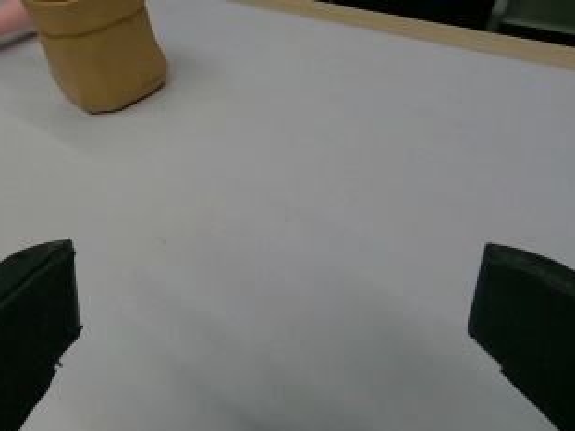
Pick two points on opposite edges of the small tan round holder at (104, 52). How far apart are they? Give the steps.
Actual span: about 7.2 cm
Opposite edges: (49, 63), (148, 26)
Apparent span = sqrt((148 - 49)^2 + (63 - 26)^2) = 106 px
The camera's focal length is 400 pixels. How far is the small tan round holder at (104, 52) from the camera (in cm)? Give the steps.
Distance from the camera = focal length * actual span / apparent span = 400 * 7.2 / 106 = 27.2 cm
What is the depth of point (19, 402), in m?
0.067
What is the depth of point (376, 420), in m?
0.141
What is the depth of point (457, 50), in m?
0.325
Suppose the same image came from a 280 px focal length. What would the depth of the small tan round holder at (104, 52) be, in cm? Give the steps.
Distance from the camera = focal length * actual span / apparent span = 280 * 7.2 / 106 = 19.0 cm
